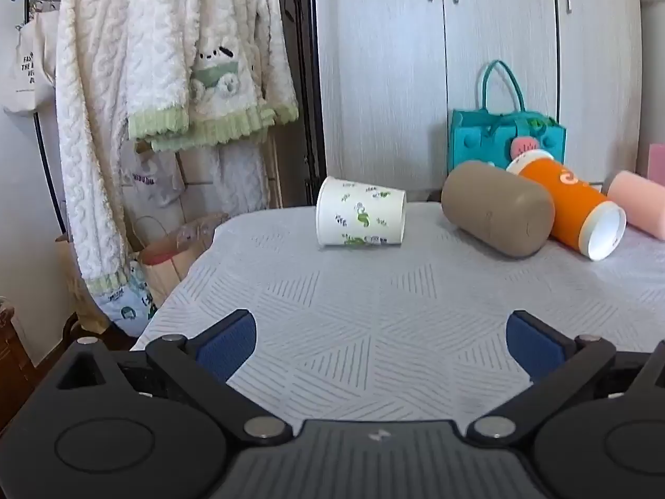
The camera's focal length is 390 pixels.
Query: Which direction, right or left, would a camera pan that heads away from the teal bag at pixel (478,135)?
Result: left
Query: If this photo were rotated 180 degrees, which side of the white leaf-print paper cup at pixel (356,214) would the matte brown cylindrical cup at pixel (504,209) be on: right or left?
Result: left
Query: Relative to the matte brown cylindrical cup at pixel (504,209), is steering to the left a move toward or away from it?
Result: away from
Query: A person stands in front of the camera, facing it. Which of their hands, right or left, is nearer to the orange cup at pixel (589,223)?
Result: left
